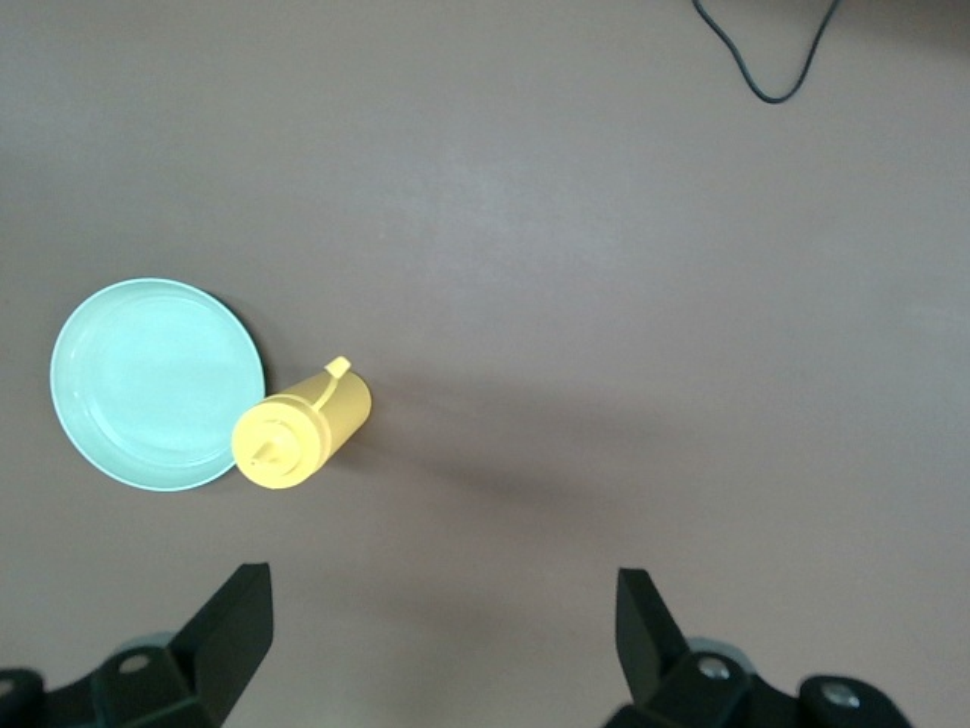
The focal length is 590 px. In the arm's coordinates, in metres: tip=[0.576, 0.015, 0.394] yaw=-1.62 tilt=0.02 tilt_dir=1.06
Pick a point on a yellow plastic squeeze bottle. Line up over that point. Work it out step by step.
Yellow plastic squeeze bottle: at (291, 433)
Spot straight below the gripper: (479, 384)
Error right in the image: about -0.123 m
Error up in the image: about -0.008 m
Image right, in the arm's axes = (cos(yaw), sin(yaw)) = (cos(-1.62), sin(-1.62)) = (-0.049, -0.999)
Image up, in the arm's axes = (-sin(yaw), cos(yaw)) = (0.999, -0.049)
Move = error right * image right + error up * image up = -0.123 * (-0.049, -0.999) + (-0.008) * (0.999, -0.049) = (-0.002, 0.123) m
Target = tip + move = (0.576, 0.015) + (-0.002, 0.123) = (0.574, 0.138) m
Distance to move = sqrt((-0.002)^2 + 0.123^2) = 0.123 m
Lined up before the move (within 0.02 m)? 0.123 >= 0.02, so no
